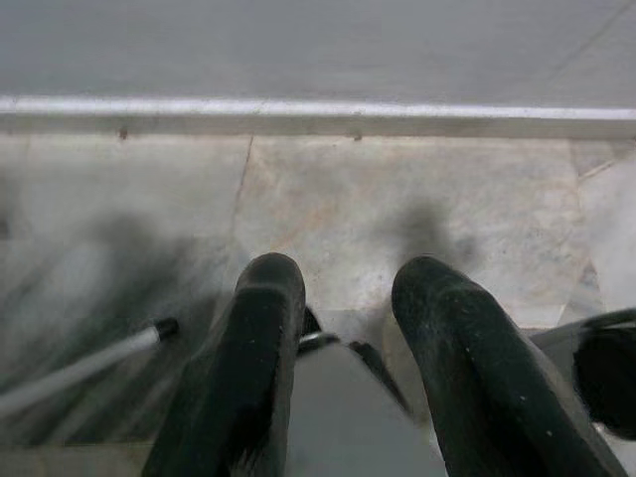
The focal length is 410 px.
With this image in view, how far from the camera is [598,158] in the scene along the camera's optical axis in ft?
2.277

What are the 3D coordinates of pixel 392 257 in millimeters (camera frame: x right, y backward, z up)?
(116, -659, -32)

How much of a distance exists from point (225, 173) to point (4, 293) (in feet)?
1.271

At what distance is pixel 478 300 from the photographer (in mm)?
73

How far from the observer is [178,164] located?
65.3cm

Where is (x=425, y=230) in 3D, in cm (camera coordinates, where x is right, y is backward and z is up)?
(17.4, -66.6, 1.4)

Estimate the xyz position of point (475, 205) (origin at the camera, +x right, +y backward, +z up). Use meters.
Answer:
(0.260, -0.674, 0.056)

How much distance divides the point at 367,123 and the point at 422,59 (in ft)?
0.535

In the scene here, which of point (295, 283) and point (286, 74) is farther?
point (286, 74)

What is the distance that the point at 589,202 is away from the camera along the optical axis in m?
0.687

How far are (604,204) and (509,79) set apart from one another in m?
0.333

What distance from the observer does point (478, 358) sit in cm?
6.2

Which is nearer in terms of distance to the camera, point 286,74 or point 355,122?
point 286,74

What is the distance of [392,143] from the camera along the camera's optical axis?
2.207ft

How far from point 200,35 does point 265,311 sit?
0.444 m

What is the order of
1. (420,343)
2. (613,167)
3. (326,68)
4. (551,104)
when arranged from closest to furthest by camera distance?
(420,343) → (326,68) → (551,104) → (613,167)

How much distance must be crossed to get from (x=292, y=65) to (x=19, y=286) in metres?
0.538

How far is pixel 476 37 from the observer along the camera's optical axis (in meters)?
0.435

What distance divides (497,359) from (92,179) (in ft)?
2.343

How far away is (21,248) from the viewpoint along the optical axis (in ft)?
2.063

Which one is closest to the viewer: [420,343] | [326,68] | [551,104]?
[420,343]

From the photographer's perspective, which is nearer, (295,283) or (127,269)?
(295,283)

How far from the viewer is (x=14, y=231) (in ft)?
2.071
